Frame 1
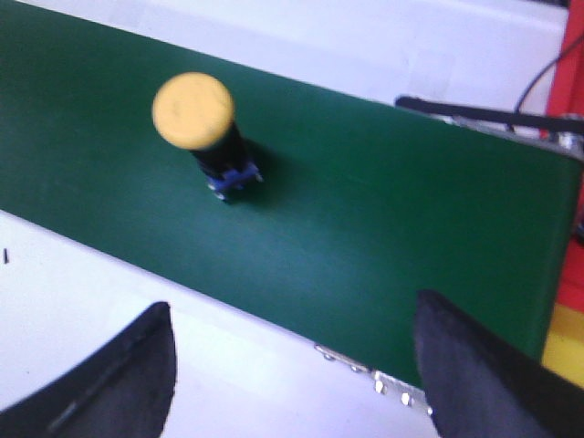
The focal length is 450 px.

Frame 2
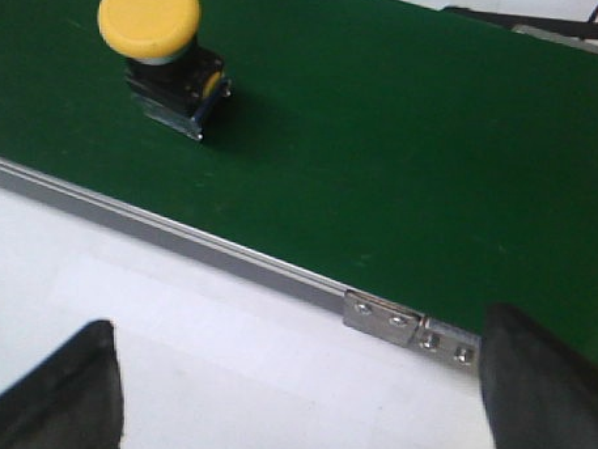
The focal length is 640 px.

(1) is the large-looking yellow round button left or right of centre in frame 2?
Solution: Left
